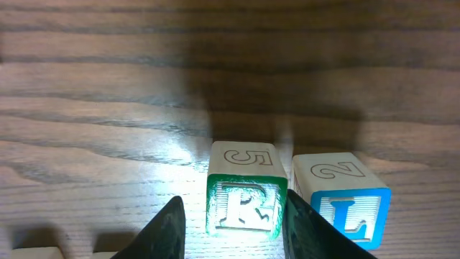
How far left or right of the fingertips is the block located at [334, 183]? I'd say 42 mm right.
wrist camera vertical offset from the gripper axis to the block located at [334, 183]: Target offset 14 mm up.
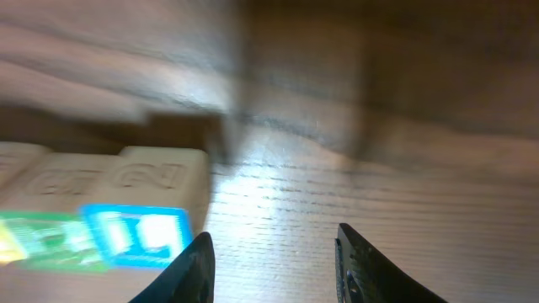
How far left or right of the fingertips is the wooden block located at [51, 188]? I'd say 71 mm left.
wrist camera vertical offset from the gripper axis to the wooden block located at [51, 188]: Target offset 22 mm up.
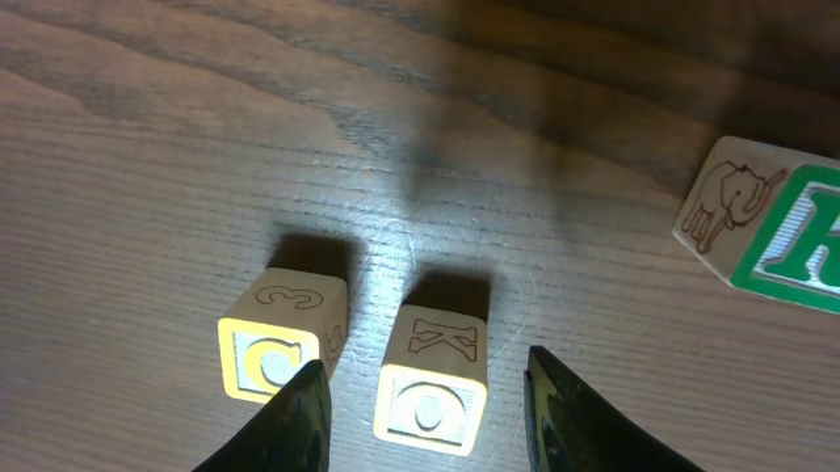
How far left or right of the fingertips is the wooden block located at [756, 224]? I'd say 73 mm right.
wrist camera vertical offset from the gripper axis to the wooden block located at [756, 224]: Target offset 36 mm up.
